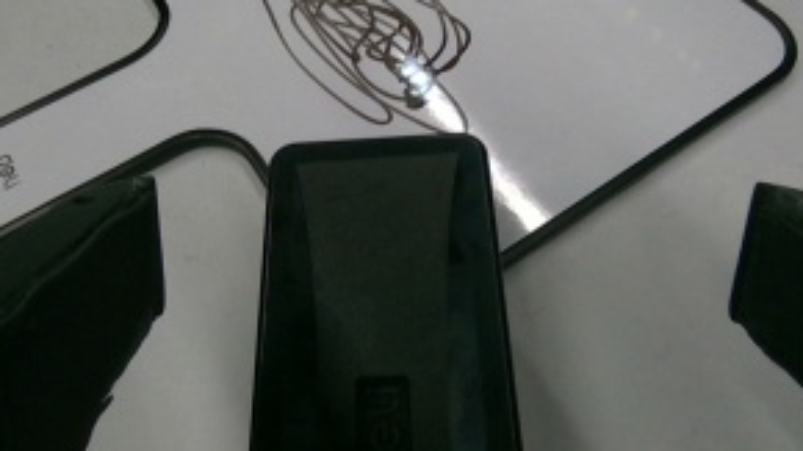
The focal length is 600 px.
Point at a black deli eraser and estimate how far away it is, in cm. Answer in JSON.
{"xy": [383, 377], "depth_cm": 11.1}
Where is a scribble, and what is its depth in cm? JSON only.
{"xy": [375, 37], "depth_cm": 19.5}
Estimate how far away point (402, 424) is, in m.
0.106
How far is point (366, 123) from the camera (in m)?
0.177
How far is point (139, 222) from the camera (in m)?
0.081
